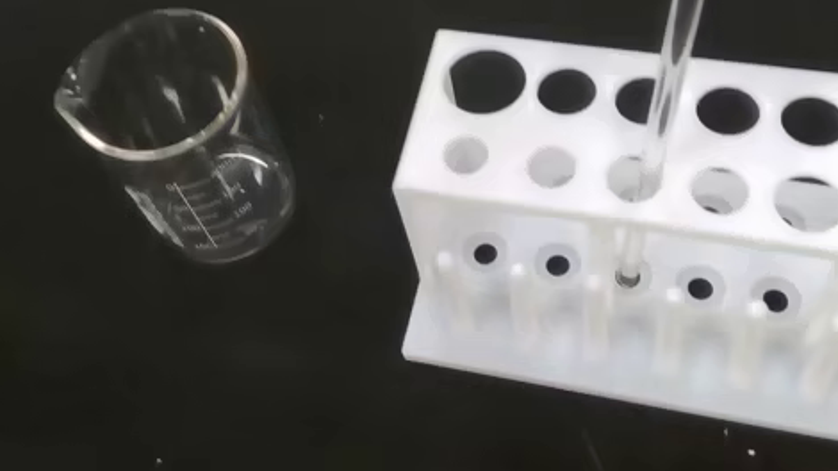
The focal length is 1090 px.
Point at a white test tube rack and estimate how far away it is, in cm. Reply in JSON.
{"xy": [785, 227], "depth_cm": 35.2}
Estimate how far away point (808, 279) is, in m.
0.426
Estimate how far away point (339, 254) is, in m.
0.467
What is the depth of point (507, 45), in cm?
41.0
